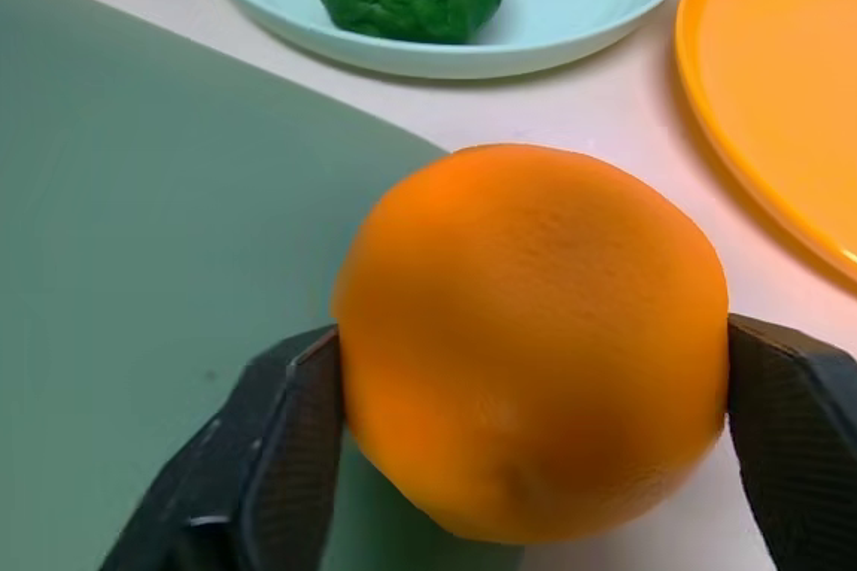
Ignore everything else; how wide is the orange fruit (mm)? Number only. 59
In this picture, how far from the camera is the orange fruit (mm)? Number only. 81
